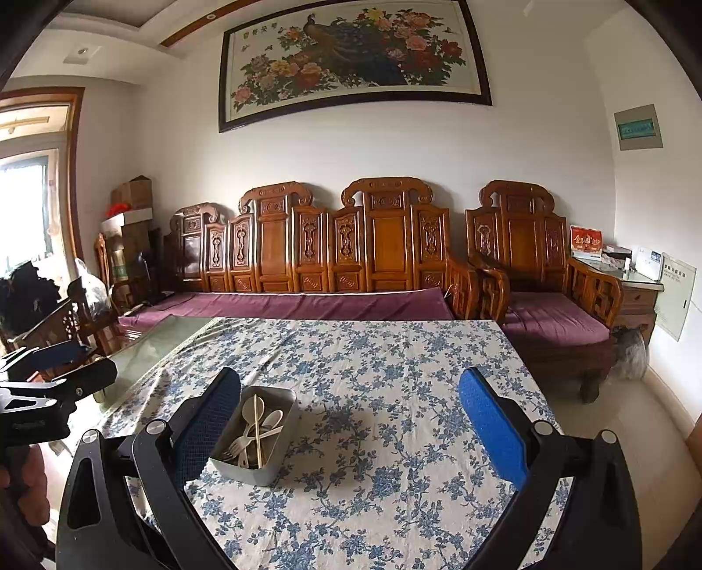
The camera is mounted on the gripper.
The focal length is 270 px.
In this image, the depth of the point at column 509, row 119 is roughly 1.2 metres.
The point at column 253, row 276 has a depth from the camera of 1.7 metres.
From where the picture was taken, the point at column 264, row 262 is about 1.7 metres away.
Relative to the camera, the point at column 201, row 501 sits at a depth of 0.3 metres.
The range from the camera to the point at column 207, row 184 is 1.7 metres.
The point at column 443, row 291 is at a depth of 1.4 metres.
